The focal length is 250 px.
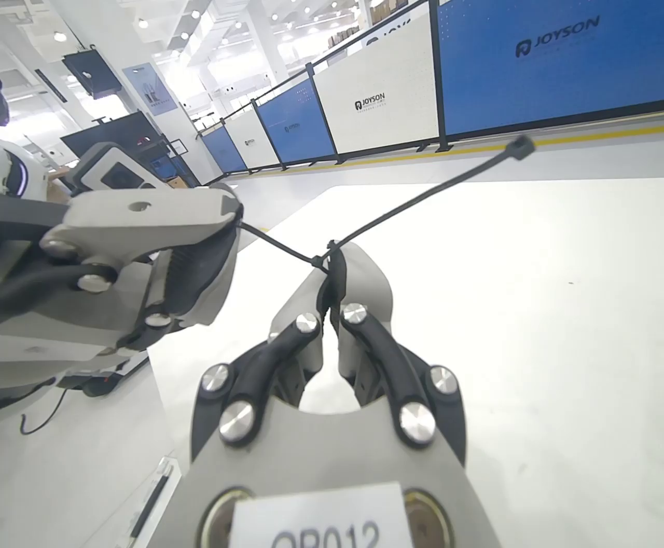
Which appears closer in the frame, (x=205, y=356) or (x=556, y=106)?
(x=205, y=356)

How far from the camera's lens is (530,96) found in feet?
5.437

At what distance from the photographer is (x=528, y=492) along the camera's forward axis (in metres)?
0.142

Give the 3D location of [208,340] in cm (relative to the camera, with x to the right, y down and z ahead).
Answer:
(-19.6, 12.1, 35.3)

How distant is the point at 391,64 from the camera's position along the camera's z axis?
2.012m

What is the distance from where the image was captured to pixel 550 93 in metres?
1.594

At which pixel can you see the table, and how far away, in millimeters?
(520, 338), 212 millimeters

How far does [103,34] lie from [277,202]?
4196mm

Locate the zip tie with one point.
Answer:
[425,196]

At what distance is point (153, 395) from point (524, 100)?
3.010 metres

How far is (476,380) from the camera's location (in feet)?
0.653

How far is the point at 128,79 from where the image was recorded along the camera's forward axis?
3770 mm

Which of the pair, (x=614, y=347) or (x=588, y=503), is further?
(x=614, y=347)

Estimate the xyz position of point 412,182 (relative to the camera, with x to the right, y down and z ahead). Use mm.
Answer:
(611, -631, 1885)

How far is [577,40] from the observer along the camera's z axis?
4.528 feet

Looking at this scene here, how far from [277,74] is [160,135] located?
8.310 ft

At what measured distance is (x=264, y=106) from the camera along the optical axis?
10.198ft

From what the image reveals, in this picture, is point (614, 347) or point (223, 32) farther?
point (223, 32)

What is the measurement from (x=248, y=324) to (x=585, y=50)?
2347 millimetres
